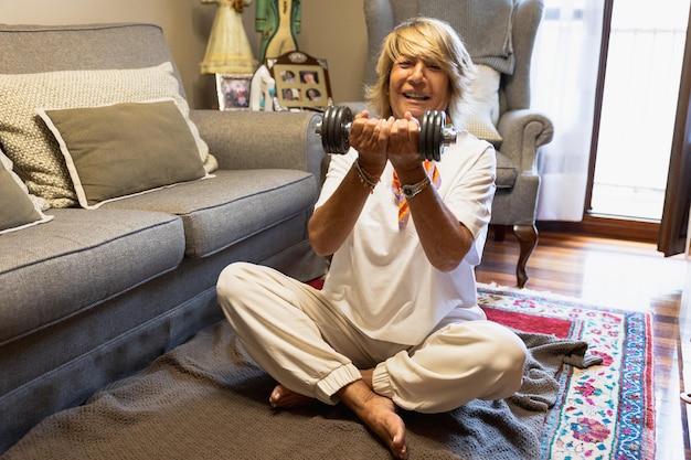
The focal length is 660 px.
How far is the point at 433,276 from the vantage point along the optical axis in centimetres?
139

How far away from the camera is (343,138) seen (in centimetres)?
122

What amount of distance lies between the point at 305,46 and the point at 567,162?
5.45 feet

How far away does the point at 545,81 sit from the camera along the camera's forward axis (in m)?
3.32

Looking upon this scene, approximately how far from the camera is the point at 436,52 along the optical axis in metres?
1.43

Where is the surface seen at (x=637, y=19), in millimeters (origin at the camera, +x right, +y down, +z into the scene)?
(1717, -1240, 3895)

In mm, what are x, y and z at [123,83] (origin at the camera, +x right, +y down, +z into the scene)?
(-720, -475, 2145)

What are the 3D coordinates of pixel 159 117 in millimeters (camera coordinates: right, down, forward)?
(-586, -355, 2086)

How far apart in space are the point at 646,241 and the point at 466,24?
142 cm

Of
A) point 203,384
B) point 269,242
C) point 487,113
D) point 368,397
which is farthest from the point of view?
point 487,113

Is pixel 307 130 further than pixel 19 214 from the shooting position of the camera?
Yes

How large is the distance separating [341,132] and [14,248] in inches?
27.6

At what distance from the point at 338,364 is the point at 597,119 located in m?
2.58

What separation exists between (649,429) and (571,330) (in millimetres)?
614

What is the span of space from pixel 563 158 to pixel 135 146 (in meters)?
2.25

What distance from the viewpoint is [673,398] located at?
5.56 feet

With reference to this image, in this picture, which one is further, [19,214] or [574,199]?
[574,199]

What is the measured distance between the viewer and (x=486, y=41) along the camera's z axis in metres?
3.09

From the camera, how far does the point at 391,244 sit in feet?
4.66

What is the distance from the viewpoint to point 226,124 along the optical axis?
2457mm

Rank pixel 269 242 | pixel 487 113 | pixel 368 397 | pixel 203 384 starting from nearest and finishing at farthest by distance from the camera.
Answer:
pixel 368 397 < pixel 203 384 < pixel 269 242 < pixel 487 113

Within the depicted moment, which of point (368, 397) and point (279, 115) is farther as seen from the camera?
point (279, 115)

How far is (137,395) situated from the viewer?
1.55 m
